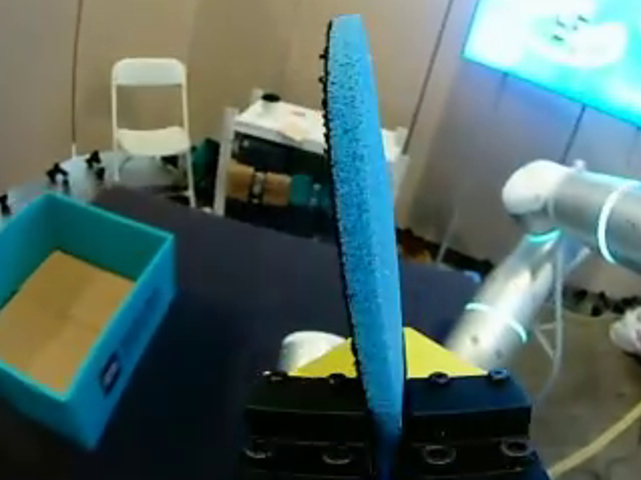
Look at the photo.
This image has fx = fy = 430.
Tell me if point [631, 310] is nearer to the camera than 1 m. Write 1 for yes and 0 for no.
Answer: 0
Point [207, 99] closer than point [109, 388]? Write 1 for yes and 0 for no.
Answer: 0
how far past point [453, 71] is point [107, 157], depth-wise
Report lengths in m.
Answer: About 0.51 m
Checking: how far is point [127, 448] from point [453, 71], in m?
Answer: About 2.05 m
Is point [127, 448] more in the foreground than point [625, 242]? Write 1 for yes and 0 for no.
Answer: 0
How far is point [631, 310] to point [107, 157], in m?
Answer: About 3.39 m
